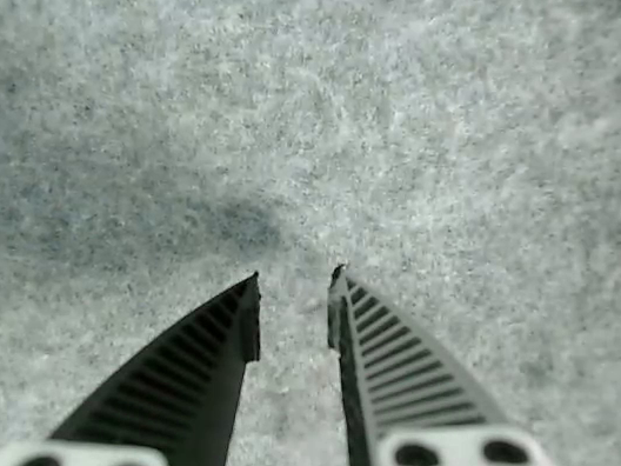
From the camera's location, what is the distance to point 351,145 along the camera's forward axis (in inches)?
5.41

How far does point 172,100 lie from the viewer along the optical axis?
0.136 metres

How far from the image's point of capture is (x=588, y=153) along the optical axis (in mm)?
136

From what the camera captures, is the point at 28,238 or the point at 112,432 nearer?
the point at 112,432

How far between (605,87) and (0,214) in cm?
16.2

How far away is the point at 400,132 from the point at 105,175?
79 millimetres

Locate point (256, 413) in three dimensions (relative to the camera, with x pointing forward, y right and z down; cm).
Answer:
(15.8, -1.6, 5.3)

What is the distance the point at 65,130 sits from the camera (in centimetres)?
13.9

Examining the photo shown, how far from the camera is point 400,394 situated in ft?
0.293

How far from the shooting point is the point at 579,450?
15.8 centimetres

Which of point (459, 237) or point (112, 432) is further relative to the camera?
point (459, 237)

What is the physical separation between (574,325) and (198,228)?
0.105 metres

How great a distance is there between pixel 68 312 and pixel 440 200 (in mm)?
109

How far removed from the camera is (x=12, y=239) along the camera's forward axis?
0.482ft

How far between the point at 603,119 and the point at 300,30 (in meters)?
0.078

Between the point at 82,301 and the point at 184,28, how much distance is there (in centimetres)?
8.1

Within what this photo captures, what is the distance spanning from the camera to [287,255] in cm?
14.6

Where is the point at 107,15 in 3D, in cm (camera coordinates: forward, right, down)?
(13.1, -5.1, -5.5)

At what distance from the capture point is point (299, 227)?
0.471 ft

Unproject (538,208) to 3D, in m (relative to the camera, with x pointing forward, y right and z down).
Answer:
(0.140, 0.059, -0.006)

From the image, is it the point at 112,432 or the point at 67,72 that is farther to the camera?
the point at 67,72
